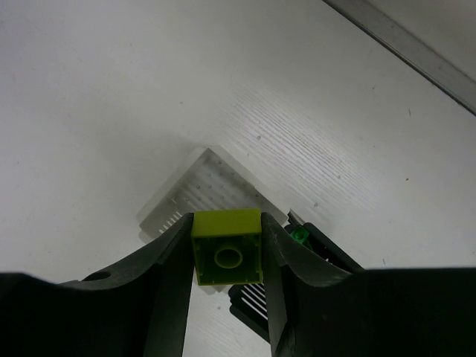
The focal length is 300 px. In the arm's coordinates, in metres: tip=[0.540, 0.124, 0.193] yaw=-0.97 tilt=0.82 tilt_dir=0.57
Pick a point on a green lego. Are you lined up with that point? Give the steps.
Green lego: pixel (225, 236)
Spot straight below the gripper: (229, 218)
Gap right in the image ≈ -0.001 m
Gap up in the image ≈ -0.004 m
Image right, in the arm's axes = (cos(yaw), sin(yaw)) = (cos(-0.97), sin(-0.97)) = (0.565, -0.825)
Image up, in the arm's axes = (-sin(yaw), cos(yaw)) = (0.825, 0.565)
Move = gap right × image right + gap up × image up = -0.001 × (0.565, -0.825) + (-0.004) × (0.825, 0.565) = (-0.004, -0.001) m
Goal = tip + move = (0.540, 0.124) + (-0.004, -0.001) = (0.536, 0.123) m
Length of the move = √((-0.004)² + (-0.001)²) = 0.004 m
Lined up (within 0.02 m)? 0.004 < 0.02, so yes
